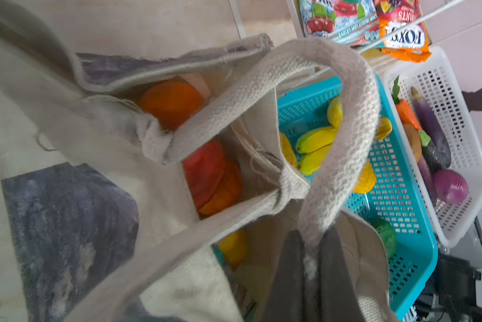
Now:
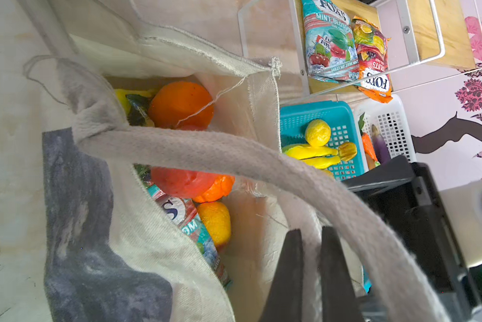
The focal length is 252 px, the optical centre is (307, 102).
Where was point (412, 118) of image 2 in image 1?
[461, 72]
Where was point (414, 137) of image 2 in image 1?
[466, 93]
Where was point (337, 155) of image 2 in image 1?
hidden
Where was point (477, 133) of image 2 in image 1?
out of view
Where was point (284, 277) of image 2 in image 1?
on the gripper
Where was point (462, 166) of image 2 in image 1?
out of view
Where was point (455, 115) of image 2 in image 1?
out of view
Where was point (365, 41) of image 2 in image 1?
out of view
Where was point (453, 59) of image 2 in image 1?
out of view
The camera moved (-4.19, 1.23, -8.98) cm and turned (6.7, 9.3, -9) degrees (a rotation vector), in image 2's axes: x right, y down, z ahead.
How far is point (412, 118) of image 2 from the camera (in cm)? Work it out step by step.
Match in image 1: (461, 72)
Lens distortion: small
Without the rotation = (461, 72) rotated by (-6.7, -9.3, 9) degrees = (410, 122)
Disparity in y = 122 - 118 = 4 px, too small to triangulate
Depth by eye ≈ 83.5 cm
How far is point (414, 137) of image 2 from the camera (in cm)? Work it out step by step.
Match in image 1: (466, 93)
Lens distortion: small
Without the rotation = (466, 93) rotated by (-6.7, -9.3, 9) degrees = (412, 142)
Disparity in y = 142 - 137 = 5 px, too small to triangulate
Depth by eye ≈ 83.2 cm
